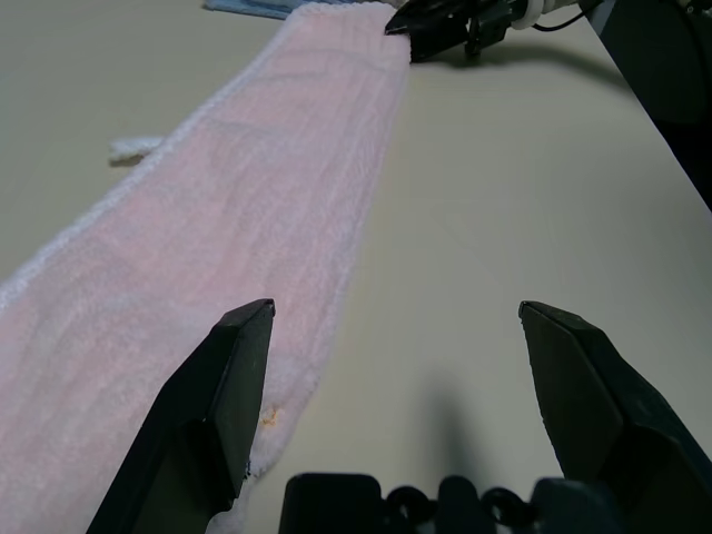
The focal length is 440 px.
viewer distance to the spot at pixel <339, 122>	27.9 cm
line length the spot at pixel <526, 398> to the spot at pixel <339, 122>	19.9 cm
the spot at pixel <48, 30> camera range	37.5 cm
